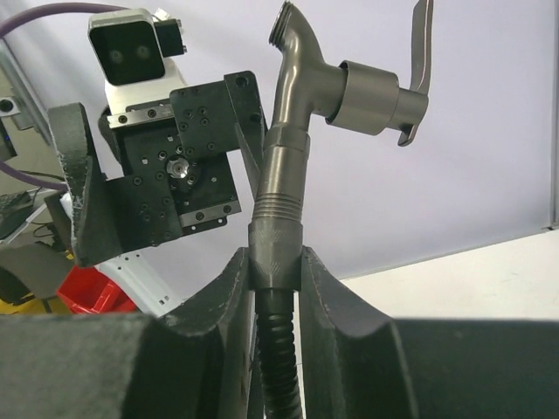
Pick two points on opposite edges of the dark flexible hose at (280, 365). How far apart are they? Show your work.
True span ≈ 1.3 cm
Opposite edges: (260, 368), (295, 364)
Apparent span = √((295 − 260)² + (368 − 364)²) = 35 px
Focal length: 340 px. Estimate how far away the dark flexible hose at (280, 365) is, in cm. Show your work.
Depth = focal length × true span / apparent span = 340 × 1.3 / 35 = 12.6 cm
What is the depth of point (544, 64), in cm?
64.8
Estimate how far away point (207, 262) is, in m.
0.873
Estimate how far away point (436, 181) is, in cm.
75.9
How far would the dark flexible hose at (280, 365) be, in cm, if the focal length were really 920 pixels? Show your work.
Depth = focal length × true span / apparent span = 920 × 1.3 / 35 = 34.2 cm
